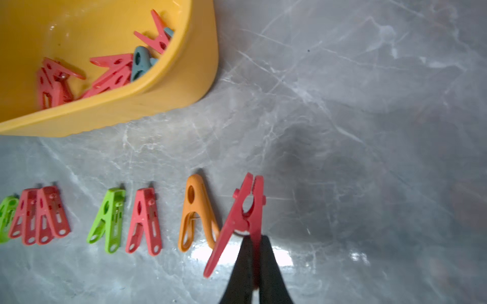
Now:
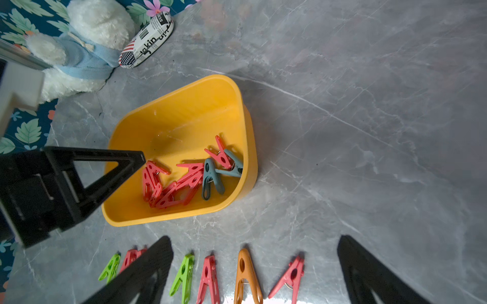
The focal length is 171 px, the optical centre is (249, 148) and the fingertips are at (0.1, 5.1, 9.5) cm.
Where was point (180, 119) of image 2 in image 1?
out of view
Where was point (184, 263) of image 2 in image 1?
[107, 199]
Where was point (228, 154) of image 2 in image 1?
[168, 33]
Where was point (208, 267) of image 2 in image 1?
[142, 201]
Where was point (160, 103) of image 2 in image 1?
out of view
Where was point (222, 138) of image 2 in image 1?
[164, 18]
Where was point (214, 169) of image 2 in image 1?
[148, 60]
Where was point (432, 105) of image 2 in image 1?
out of view
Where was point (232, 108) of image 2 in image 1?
out of view
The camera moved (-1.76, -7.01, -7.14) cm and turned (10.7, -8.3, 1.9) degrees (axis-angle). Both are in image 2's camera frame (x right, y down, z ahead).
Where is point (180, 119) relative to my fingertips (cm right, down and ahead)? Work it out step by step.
Same point in image 1: out of view, so can't triangulate
Estimated depth ≈ 29.9 cm
Right of the camera ≈ -12.1 cm
Down from the camera ≈ -4.8 cm
Offset = (right, down, depth) - fingertips = (-12.1, -4.8, 29.9) - (0.1, 5.1, 9.5) = (-12.2, -9.9, 20.4) cm
Would the fingertips close on that exact spot? no
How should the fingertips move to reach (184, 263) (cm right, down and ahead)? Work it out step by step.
Same point in image 1: (107, 199)
Lens distortion: small
Corrected for the turn = (107, 199) rotated by (-10.7, 8.3, -1.9) degrees = (138, 233)
Parallax in x = 138 - 184 = -46 px
Pixels from centre = 138 - 249 = -111 px
Depth = (focal length * move right - pixels from centre * move ahead) / parallax = (171 * (-1.76) - (-111) * (-7.14)) / (-46) = (-300.96 - 792.54) / (-46) = -1093.5 / (-46) = 23.8 cm
Right of the camera ≈ -9.1 cm
Down from the camera ≈ 15.1 cm
Offset = (right, down, depth) - fingertips = (-9.1, 15.1, 23.8) - (0.1, 5.1, 9.5) = (-9.2, 10.0, 14.3) cm
Would the fingertips close on that exact spot? no
